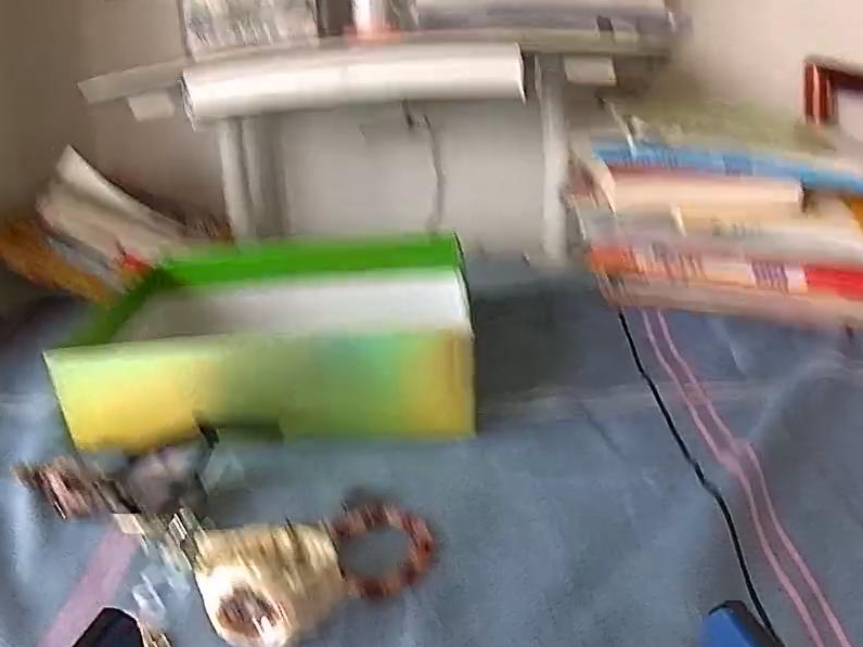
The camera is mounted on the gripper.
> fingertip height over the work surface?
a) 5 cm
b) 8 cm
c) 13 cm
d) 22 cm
c
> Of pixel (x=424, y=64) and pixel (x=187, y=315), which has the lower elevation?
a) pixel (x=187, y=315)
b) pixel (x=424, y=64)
a
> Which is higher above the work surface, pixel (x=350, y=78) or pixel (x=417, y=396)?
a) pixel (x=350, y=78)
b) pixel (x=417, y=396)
a
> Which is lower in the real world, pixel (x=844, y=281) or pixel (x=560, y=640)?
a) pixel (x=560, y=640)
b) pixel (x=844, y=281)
a
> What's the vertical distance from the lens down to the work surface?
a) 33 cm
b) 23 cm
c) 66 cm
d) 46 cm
b
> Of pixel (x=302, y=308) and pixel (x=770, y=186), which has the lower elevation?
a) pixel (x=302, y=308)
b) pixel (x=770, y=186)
a
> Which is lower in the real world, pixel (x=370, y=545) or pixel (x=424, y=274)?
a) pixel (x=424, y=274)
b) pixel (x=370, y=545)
b
